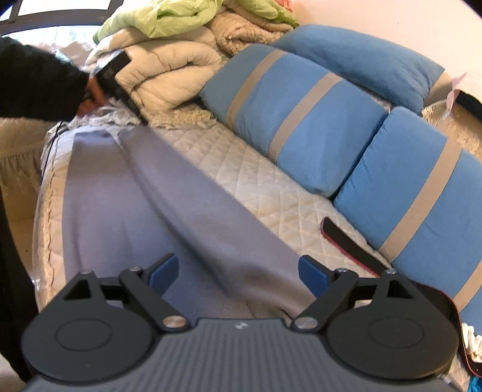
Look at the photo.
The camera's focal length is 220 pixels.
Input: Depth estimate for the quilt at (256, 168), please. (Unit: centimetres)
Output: approx. 56.5 cm
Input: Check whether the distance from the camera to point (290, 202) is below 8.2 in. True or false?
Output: false
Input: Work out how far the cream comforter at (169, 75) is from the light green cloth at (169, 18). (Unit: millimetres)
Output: approx. 210 mm
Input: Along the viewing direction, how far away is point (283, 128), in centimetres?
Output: approx. 57.5 cm
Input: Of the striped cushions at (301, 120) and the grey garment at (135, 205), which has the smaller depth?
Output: the grey garment
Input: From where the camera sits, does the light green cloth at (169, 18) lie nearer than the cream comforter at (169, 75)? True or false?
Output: true
